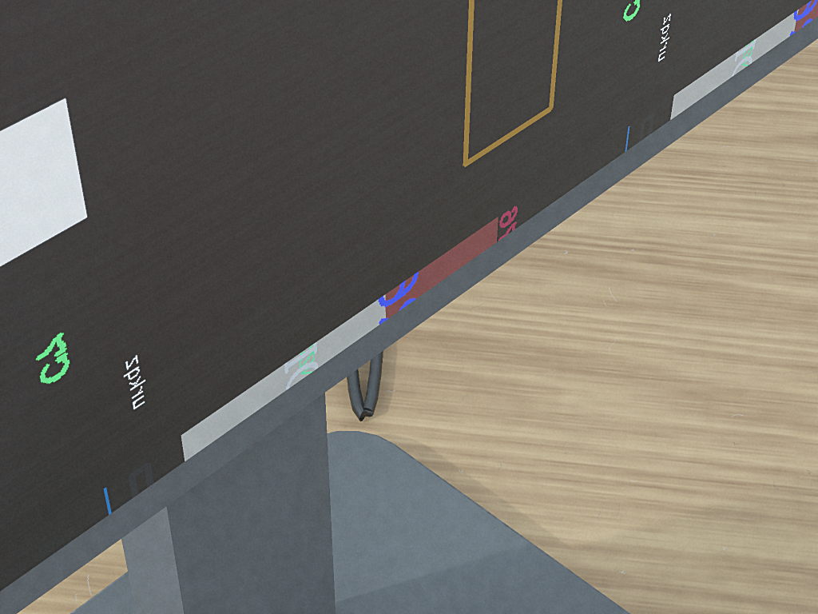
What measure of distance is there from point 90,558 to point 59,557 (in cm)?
1.0

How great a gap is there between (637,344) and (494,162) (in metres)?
0.239

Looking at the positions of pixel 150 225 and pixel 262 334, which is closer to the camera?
pixel 150 225

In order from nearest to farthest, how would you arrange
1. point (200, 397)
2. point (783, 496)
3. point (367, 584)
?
1. point (200, 397)
2. point (367, 584)
3. point (783, 496)

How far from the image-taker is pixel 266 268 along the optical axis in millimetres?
340

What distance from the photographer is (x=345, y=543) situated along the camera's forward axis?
1.721ft

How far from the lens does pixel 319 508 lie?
1.415ft

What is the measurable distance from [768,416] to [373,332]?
0.248 m

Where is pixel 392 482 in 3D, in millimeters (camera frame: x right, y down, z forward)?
(-6, 64, 545)

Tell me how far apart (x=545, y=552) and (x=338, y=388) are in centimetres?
11.2

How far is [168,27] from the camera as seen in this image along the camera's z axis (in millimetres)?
282

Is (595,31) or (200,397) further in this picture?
(595,31)

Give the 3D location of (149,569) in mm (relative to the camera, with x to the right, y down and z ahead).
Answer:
(-70, 71, 406)

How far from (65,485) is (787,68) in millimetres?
538

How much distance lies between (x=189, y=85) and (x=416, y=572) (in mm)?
264

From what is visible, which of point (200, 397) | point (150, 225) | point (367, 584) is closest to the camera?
point (150, 225)

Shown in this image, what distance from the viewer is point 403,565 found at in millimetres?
517

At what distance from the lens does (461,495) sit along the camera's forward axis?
54.1 centimetres

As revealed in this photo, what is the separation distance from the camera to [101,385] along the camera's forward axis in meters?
0.317

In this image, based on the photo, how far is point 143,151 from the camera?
29.3 centimetres

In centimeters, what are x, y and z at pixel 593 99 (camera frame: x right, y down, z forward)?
(5.1, -5.7, 41.5)

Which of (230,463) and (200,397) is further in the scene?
(230,463)

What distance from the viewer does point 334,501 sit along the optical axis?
538mm
